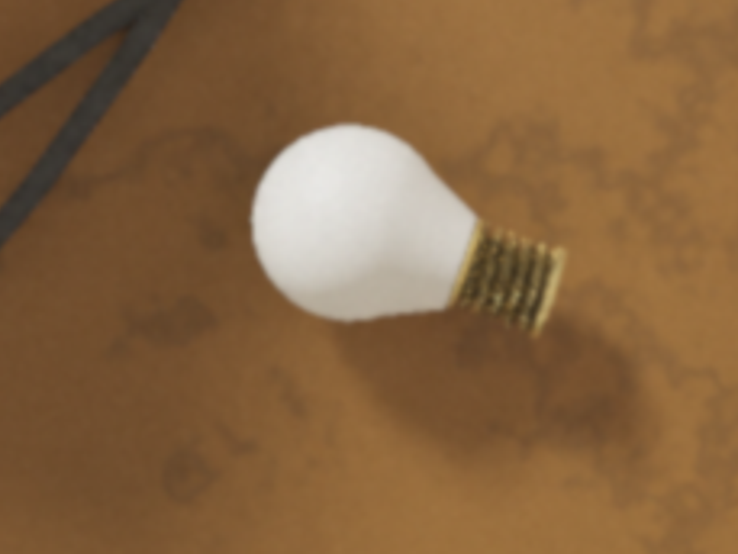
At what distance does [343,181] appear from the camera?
170 millimetres

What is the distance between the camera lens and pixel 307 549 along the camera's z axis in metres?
0.203

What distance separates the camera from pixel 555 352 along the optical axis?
196 mm

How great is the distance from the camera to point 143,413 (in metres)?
0.203

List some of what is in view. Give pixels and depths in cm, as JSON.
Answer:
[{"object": "bulb", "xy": [388, 236], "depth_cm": 17.1}]

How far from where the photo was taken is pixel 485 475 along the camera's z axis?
7.84 inches
